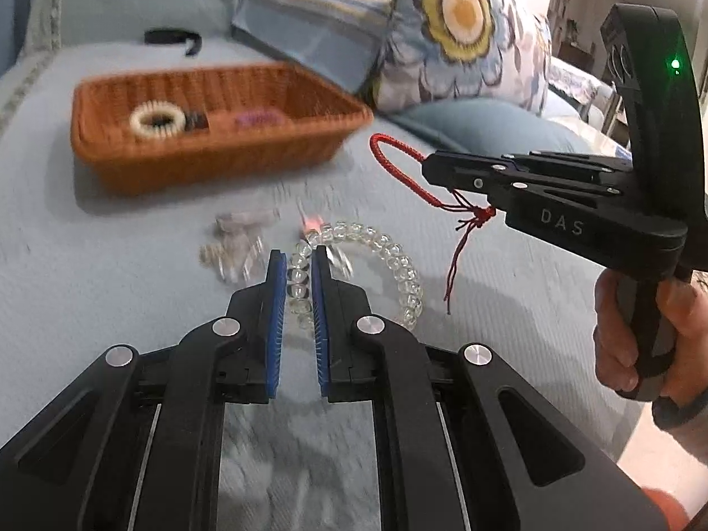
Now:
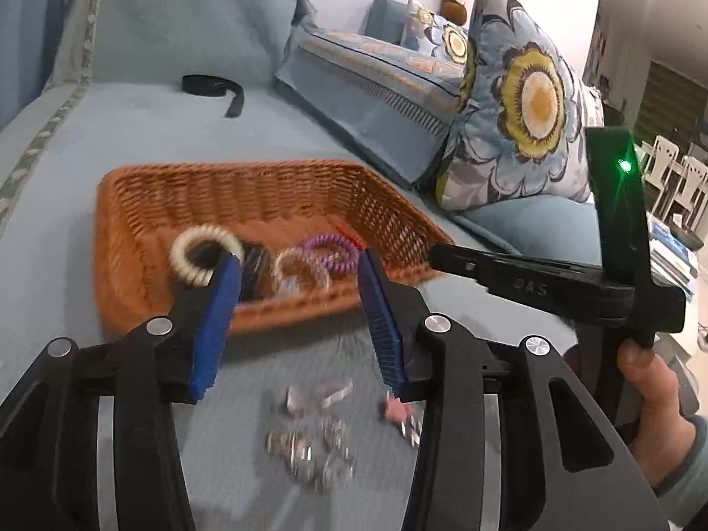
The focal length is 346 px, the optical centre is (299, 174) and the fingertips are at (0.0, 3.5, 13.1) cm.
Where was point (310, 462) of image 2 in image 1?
[237, 271]
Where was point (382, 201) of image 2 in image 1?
[310, 91]
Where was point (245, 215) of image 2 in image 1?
[194, 107]
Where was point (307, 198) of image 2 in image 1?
[246, 94]
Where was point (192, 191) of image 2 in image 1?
[149, 91]
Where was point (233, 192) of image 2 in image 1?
[183, 91]
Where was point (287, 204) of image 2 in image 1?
[229, 99]
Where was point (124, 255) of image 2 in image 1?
[92, 121]
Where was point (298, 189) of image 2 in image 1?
[238, 87]
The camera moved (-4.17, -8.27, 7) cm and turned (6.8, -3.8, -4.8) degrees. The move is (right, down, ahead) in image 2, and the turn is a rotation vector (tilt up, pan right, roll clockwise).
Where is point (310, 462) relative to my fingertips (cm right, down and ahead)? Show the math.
Same point in image 1: (237, 271)
Lens distortion: too large to triangulate
Estimated depth ≈ 15.3 cm
Right of the camera ≈ 0.7 cm
Down from the camera ≈ 17.2 cm
Offset = (right, down, depth) - fingertips = (0.7, 17.2, 15.3) - (0.0, 3.5, 13.1) = (0.7, 13.7, 2.2) cm
Is that point where the fingertips would close? no
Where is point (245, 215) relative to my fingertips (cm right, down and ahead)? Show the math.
Same point in image 1: (194, 107)
Lens distortion: small
Without the rotation = (194, 107) rotated by (-6.8, 3.8, 4.8) degrees = (224, 142)
Shift in y = 142 - 215 = -73 px
Pixels from centre = 142 - 174 = -32 px
Depth = (focal length · move down - pixels from centre · move ahead) / shift = (346 · (-8.27) - (-32) · 7) / (-73) = (-2861.42 - (-224)) / (-73) = -2637.42 / (-73) = 36.1 cm
Right of the camera ≈ -5.8 cm
Down from the camera ≈ 4.3 cm
Offset = (right, down, depth) - fingertips = (-5.8, 4.3, 36.1) - (0.0, 3.5, 13.1) = (-5.8, 0.8, 23.0) cm
Is that point where the fingertips would close? no
